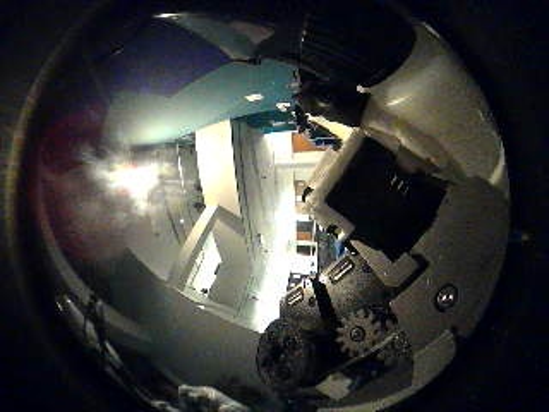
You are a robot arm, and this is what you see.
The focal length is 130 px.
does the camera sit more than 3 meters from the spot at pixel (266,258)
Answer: Yes.
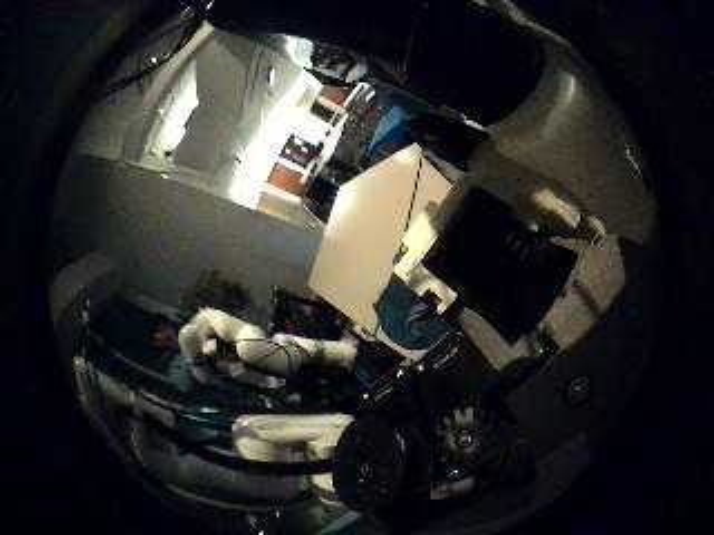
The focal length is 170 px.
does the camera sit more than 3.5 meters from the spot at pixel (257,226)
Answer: No.
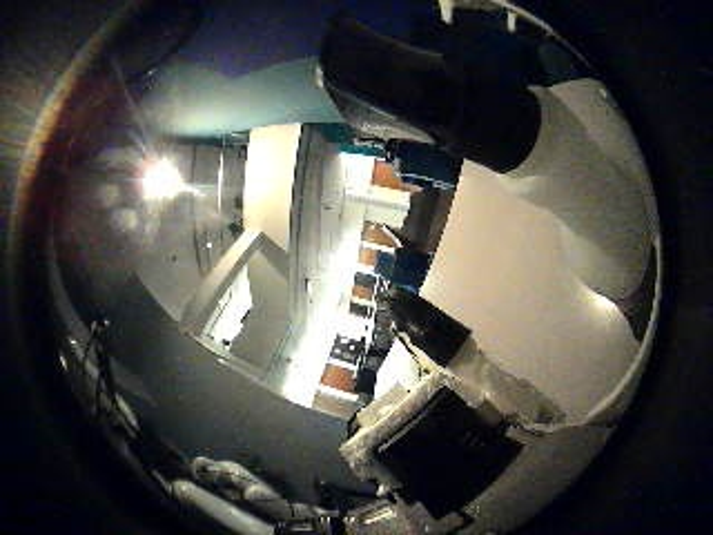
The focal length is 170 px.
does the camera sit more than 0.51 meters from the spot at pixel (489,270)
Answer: No.
